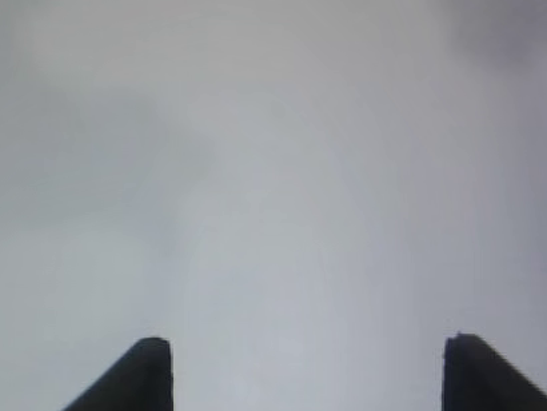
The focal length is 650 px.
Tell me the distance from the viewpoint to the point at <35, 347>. 361 mm
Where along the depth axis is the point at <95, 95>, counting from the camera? 354 mm
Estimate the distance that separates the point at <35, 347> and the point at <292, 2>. 229 mm
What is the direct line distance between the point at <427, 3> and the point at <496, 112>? 63 mm
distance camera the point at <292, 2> 333 mm
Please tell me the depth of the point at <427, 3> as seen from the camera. 320 mm
